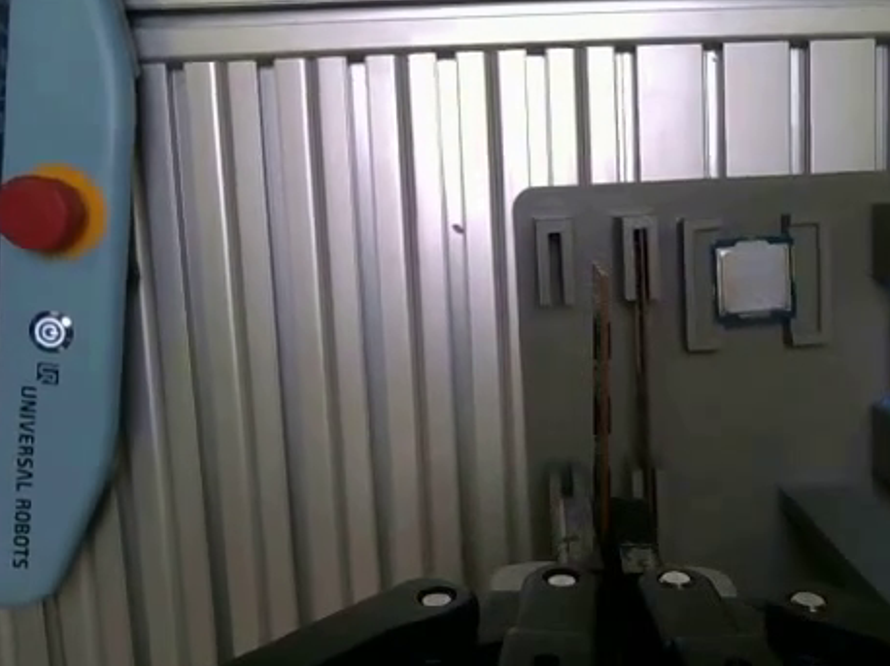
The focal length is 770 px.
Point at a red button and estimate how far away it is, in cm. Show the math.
Pixel: (39, 210)
Endpoints: (38, 175), (38, 251)
Apparent span = 251 - 175 = 76 px
Real span: about 2.9 cm
Distance = focal length * real span / apparent span = 770 * 2.9 / 76 = 29.4 cm
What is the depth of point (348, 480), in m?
0.356
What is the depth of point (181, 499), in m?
0.353
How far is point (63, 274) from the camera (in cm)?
31.0
